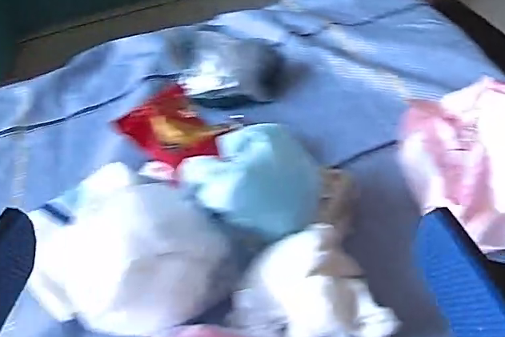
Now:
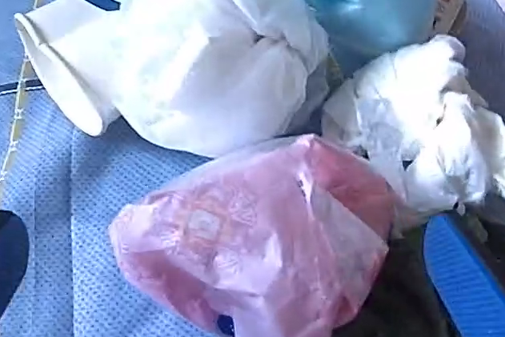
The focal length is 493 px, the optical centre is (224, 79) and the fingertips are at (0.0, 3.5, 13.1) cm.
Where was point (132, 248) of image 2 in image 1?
out of view
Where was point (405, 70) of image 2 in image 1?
[279, 260]
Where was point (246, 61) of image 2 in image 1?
[158, 271]
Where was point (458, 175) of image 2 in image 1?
[325, 336]
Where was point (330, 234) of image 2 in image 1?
out of view
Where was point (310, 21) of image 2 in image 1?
[205, 234]
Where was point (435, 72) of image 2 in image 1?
[303, 260]
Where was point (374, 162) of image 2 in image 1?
[256, 333]
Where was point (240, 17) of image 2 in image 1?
[149, 244]
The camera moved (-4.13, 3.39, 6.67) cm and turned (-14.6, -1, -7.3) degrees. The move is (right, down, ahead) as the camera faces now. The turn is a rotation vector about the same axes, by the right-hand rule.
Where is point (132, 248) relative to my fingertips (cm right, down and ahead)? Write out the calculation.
Same point in image 1: out of view, so can't triangulate
Estimated depth ≈ 12.7 cm
Right of the camera ≈ -2.5 cm
Down from the camera ≈ 4.6 cm
From the fingertips = (right, down, depth) − fingertips = (-2.5, 4.6, 12.7) − (0.0, 3.5, 13.1) = (-2.5, 1.1, -0.4) cm
Is that point where the fingertips would close? maybe
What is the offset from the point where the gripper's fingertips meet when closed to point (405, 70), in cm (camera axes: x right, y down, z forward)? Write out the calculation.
Same point in image 1: (279, 260)
Lens distortion: small
With the camera's turn undone = (279, 260) rotated by (14.6, 1, 7.3) degrees = (270, 133)
Parallax in x = 270 − 405 = -135 px
Pixels from centre = 270 − 224 = 46 px
Depth = (focal length × move right − pixels from centre × move ahead) ÷ parallax = (493 × (-4.13) − 46 × 6.67) ÷ (-135) = (-2036.09 − 306.82) ÷ (-135) = -2342.91 ÷ (-135) = 17.4 cm
Right of the camera ≈ 6.7 cm
Down from the camera ≈ -0.4 cm
From the fingertips = (right, down, depth) − fingertips = (6.7, -0.4, 17.4) − (0.0, 3.5, 13.1) = (6.7, -3.9, 4.3) cm
Is that point where the fingertips would close? no
